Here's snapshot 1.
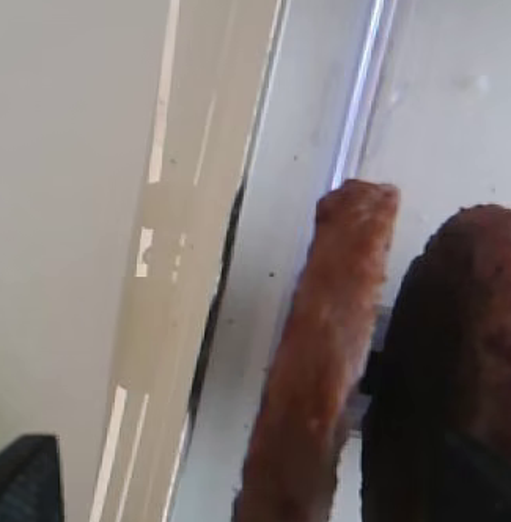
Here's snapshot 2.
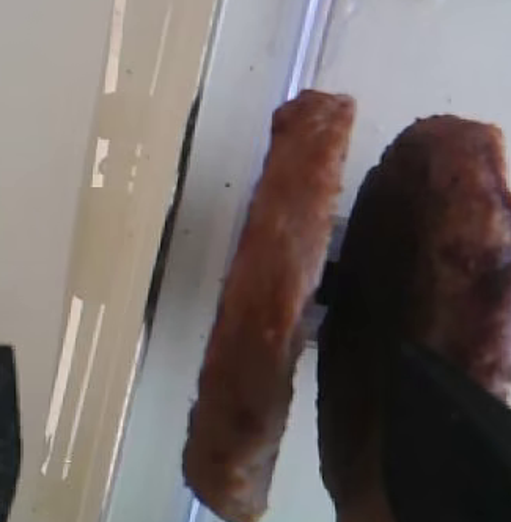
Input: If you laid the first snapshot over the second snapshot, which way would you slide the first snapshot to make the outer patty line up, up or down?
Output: Up
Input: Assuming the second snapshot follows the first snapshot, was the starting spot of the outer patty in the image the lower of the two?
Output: Yes
